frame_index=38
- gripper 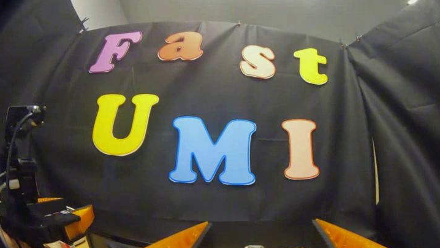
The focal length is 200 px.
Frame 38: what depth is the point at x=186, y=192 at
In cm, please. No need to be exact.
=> 74
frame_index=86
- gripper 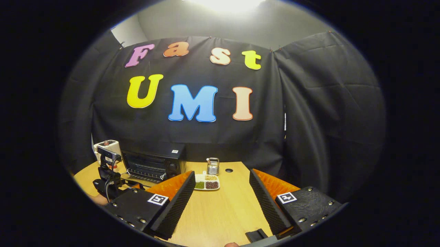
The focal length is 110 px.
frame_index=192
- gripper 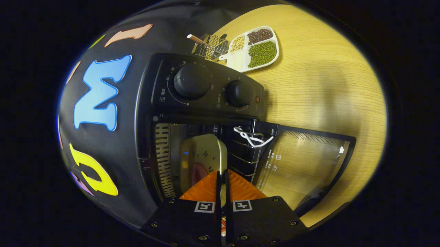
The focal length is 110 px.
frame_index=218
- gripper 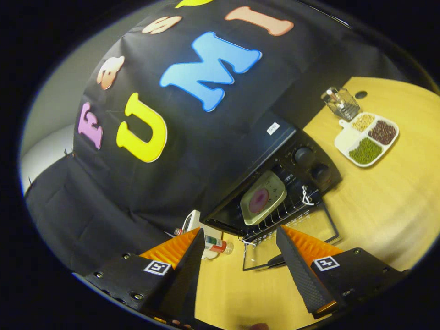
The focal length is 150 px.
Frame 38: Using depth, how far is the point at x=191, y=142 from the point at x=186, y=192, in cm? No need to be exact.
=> 23
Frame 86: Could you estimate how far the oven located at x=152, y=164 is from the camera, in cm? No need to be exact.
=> 53
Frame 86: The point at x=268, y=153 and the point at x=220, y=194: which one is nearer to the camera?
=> point at x=220, y=194
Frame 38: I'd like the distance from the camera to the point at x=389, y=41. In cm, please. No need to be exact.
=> 71
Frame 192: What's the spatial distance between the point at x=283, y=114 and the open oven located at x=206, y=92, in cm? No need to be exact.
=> 13
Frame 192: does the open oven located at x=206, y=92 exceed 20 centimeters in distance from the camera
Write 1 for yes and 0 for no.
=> 0
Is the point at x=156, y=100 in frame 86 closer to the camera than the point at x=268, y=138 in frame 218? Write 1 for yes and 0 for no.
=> 0
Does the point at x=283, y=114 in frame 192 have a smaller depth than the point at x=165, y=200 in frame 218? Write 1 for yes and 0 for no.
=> 1
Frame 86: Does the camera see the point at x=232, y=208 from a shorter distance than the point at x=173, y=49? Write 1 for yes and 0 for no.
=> 1
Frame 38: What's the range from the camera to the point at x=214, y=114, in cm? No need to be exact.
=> 85
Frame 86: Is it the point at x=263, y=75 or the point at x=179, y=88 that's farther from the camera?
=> point at x=263, y=75
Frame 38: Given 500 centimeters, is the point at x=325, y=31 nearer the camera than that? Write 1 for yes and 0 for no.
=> 1
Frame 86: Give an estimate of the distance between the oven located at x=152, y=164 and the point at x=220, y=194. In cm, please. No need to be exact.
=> 43
